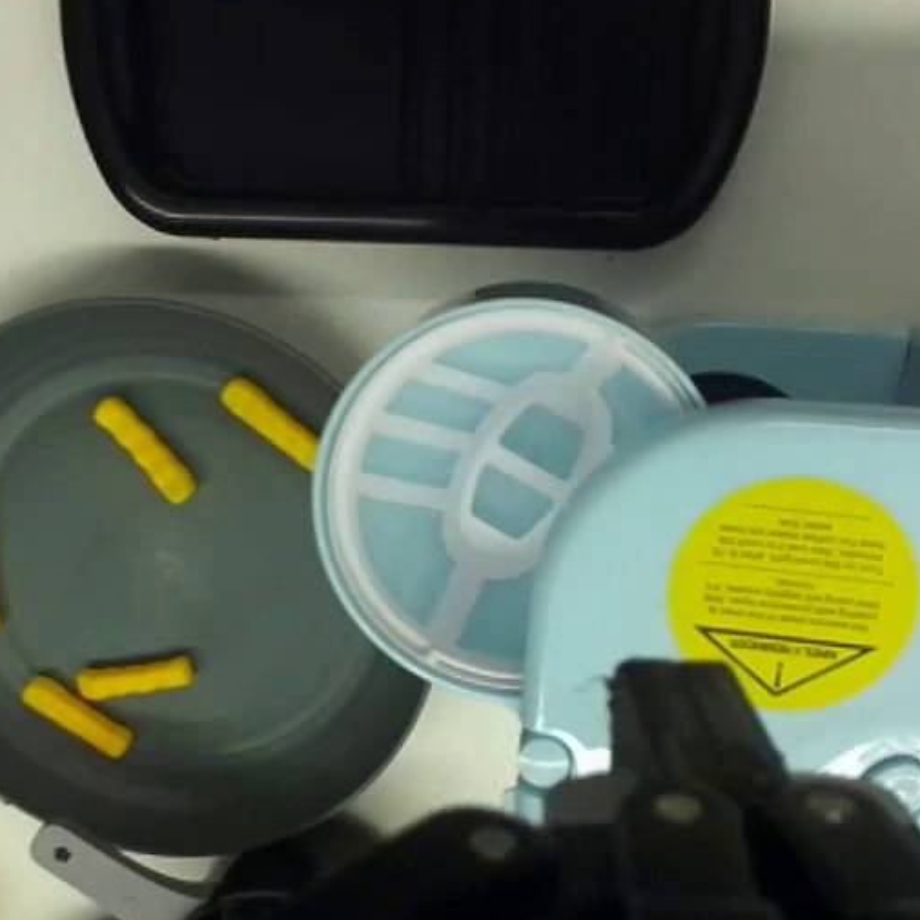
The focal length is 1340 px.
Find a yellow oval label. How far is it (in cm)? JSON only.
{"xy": [793, 578], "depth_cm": 35.4}
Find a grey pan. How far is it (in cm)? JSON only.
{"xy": [137, 578], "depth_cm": 60.4}
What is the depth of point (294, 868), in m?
0.60
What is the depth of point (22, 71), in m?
0.54
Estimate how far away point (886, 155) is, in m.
0.50
